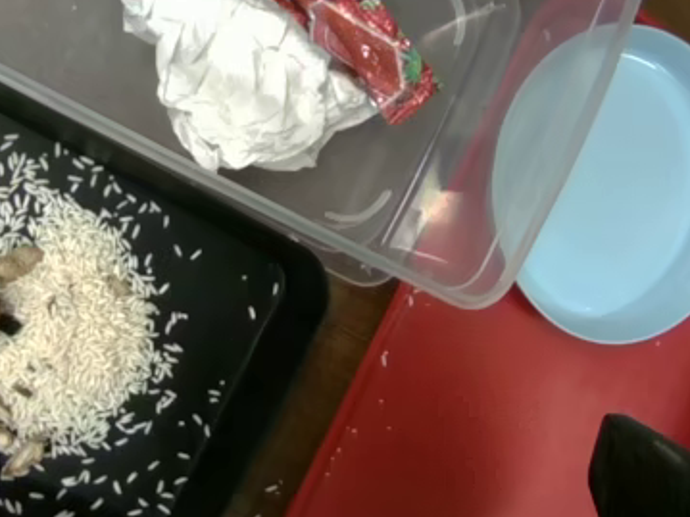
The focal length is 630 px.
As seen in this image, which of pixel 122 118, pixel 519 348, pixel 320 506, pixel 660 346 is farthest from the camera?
pixel 660 346

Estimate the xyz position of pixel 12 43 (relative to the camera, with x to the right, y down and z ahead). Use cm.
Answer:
(-15.0, -9.7, 26.4)

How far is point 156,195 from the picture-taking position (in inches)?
11.62

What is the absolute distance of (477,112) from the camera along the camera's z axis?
0.336 metres

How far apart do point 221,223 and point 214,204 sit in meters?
0.013

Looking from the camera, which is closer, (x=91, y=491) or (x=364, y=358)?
(x=91, y=491)

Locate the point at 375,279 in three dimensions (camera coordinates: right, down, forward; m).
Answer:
(0.016, 0.011, 0.340)

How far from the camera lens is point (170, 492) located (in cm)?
31.4

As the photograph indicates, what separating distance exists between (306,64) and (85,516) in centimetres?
24.1

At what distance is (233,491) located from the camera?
302 mm

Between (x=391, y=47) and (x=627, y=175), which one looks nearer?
(x=391, y=47)

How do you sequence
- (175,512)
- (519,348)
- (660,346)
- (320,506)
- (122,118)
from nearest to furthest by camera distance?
(122,118) → (175,512) → (320,506) → (519,348) → (660,346)

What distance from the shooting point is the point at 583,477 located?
0.410m

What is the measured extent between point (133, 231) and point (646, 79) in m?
0.316

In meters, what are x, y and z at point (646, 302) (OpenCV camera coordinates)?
(0.187, 0.027, 0.405)

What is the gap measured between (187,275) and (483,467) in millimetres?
211

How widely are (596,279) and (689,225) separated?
0.253 feet

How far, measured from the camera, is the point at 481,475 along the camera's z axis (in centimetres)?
38.2

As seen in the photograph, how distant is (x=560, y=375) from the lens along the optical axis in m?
0.395

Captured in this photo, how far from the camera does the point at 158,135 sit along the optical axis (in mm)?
292

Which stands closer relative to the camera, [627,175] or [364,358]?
[364,358]

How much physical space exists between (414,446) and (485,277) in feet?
0.485

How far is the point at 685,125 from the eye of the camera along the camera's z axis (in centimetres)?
40.5
